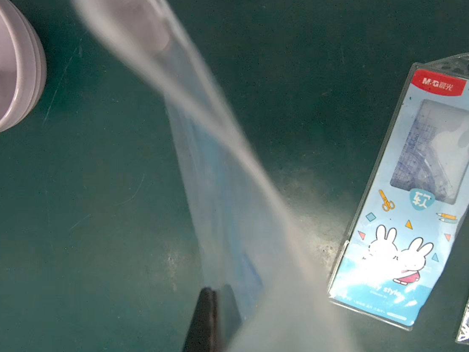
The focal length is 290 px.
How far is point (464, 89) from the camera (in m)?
0.23
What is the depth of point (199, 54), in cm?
25.5
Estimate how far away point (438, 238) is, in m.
0.25
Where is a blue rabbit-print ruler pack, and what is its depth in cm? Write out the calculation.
Pixel: (456, 108)
Edge pixels: (376, 163), (467, 206)
Apparent size = √((467 − 376)² + (206 − 163)²) = 101 px
Physical size ≈ 8.4 cm
Distance from the camera = focal length × physical size ÷ apparent size = 290 × 8.4 ÷ 101 = 24.1 cm
